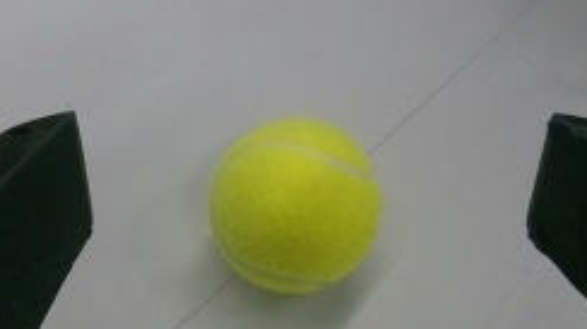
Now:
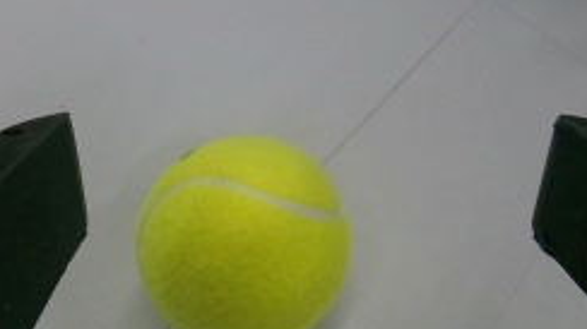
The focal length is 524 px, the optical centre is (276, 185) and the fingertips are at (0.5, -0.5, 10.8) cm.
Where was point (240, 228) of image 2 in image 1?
[296, 173]
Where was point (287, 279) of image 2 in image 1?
[332, 217]
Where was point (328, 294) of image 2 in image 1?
[364, 238]
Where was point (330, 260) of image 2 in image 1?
[365, 208]
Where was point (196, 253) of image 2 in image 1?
[261, 193]
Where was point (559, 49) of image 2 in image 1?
[562, 83]
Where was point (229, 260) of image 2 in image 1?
[287, 198]
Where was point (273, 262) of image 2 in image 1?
[321, 201]
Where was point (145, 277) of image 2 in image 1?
[216, 223]
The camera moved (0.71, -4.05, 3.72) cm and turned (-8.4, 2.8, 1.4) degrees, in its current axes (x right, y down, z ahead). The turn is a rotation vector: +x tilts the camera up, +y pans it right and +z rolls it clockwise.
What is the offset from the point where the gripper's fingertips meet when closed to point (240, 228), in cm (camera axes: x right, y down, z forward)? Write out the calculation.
Match in image 1: (296, 173)
Lens distortion: small
With the camera's turn undone = (296, 173) rotated by (8.4, -2.8, -1.4) degrees = (269, 95)
Parallax in y = 95 - 228 = -133 px
Pixels from centre = 95 - 185 = -90 px
Depth = (focal length * move down - pixels from centre * move ahead) / parallax = (524 * (-4.05) - (-90) * 3.72) / (-133) = (-2122.2 - (-334.8)) / (-133) = -1787.4 / (-133) = 13.4 cm
Right of the camera = (x - centre x) * depth / focal length = (240 - 276) * 13.4 / 524 = -0.9 cm
Down from the camera = (y - centre y) * depth / focal length = (228 - 185) * 13.4 / 524 = 1.1 cm
From the fingertips = (right, down, depth) - fingertips = (-0.9, 1.1, 13.4) - (0.5, -0.5, 10.8) = (-1.4, 1.6, 2.6) cm
Would the fingertips close on that exact spot? no
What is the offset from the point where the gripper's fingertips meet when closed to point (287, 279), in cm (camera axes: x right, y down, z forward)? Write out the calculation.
Match in image 1: (332, 217)
Lens distortion: small
With the camera's turn undone = (332, 217) rotated by (8.4, -2.8, -1.4) degrees = (306, 139)
Parallax in y = 139 - 279 = -140 px
Pixels from centre = 139 - 185 = -46 px
Depth = (focal length * move down - pixels from centre * move ahead) / parallax = (524 * (-4.05) - (-46) * 3.72) / (-140) = (-2122.2 - (-171.12)) / (-140) = -1951.08 / (-140) = 13.9 cm
Right of the camera = (x - centre x) * depth / focal length = (287 - 276) * 13.9 / 524 = 0.3 cm
Down from the camera = (y - centre y) * depth / focal length = (279 - 185) * 13.9 / 524 = 2.5 cm
From the fingertips = (right, down, depth) - fingertips = (0.3, 2.5, 13.9) - (0.5, -0.5, 10.8) = (-0.2, 3.0, 3.1) cm
Would the fingertips close on that exact spot? no
